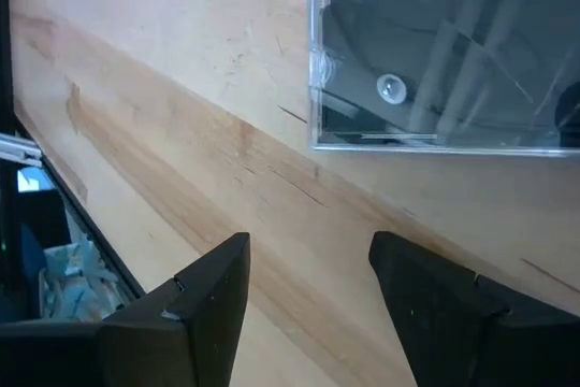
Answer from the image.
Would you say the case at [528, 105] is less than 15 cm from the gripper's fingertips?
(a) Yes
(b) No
a
